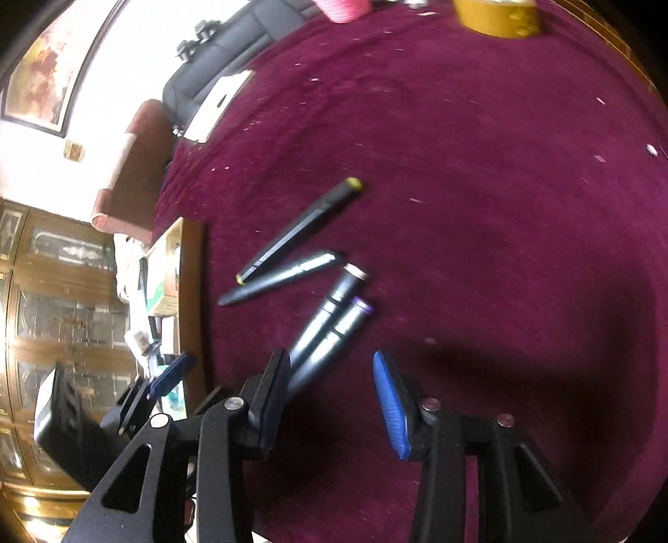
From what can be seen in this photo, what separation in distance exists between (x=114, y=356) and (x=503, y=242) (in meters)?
3.366

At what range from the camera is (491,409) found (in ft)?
0.391

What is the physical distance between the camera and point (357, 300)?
0.171 metres

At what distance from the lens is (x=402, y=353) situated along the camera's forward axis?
0.518 ft

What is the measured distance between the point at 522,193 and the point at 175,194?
550 mm

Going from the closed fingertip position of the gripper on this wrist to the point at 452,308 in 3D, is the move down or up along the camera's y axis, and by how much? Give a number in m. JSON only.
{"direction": "up", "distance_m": 0.024}

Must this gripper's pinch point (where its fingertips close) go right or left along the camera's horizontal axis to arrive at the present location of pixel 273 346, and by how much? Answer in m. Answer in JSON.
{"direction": "left", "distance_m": 0.051}

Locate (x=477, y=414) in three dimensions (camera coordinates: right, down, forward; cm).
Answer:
(9.0, 7.7, 12.3)

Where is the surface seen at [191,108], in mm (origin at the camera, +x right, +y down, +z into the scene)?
(-825, -1068, 1080)

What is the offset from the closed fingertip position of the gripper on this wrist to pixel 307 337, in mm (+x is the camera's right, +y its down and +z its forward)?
(-17, -1, 53)

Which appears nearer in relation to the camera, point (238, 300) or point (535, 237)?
point (535, 237)

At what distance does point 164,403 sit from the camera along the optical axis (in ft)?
0.798

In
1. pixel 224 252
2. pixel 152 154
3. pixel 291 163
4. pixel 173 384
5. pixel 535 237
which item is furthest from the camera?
pixel 152 154

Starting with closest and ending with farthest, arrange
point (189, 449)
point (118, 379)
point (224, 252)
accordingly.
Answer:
point (189, 449), point (224, 252), point (118, 379)

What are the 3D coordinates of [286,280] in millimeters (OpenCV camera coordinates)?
(-37, -6, 214)

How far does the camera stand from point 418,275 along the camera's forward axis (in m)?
0.161

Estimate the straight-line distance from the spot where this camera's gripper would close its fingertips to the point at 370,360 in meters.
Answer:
0.050

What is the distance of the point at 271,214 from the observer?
0.249m

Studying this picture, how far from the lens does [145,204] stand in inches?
43.69

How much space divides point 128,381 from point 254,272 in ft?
10.462

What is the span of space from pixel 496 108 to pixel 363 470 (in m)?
0.302

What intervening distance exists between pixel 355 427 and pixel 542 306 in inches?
5.87

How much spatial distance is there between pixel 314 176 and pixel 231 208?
0.130m

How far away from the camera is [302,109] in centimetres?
25.8

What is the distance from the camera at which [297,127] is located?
25.6 cm

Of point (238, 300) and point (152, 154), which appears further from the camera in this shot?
point (152, 154)

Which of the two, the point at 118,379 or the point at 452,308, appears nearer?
the point at 452,308
